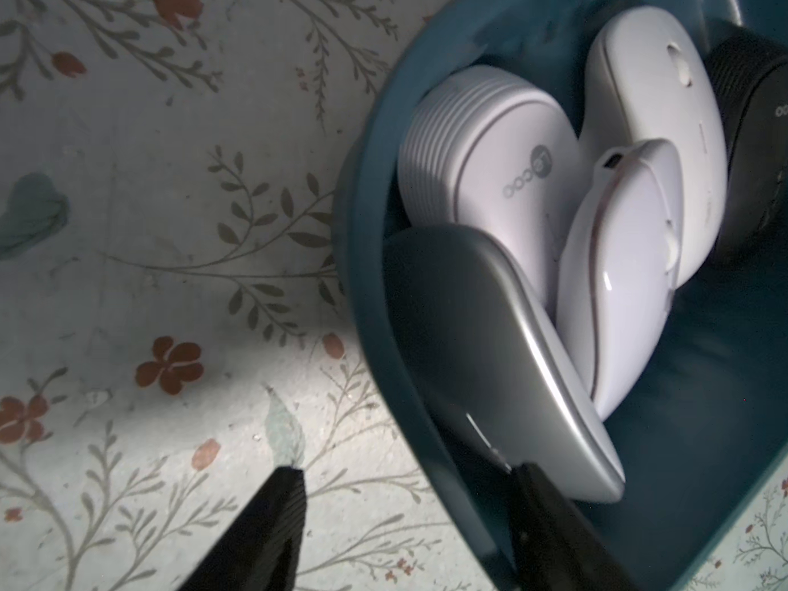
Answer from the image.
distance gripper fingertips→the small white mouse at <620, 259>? 0.076 m
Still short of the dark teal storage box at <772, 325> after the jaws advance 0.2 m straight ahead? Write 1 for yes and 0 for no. 0
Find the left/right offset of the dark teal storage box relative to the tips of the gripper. 0.158 m to the right
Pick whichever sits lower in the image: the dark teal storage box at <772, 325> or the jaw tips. the jaw tips
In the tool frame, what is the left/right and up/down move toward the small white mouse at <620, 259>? 0.055 m to the right, 0.046 m up
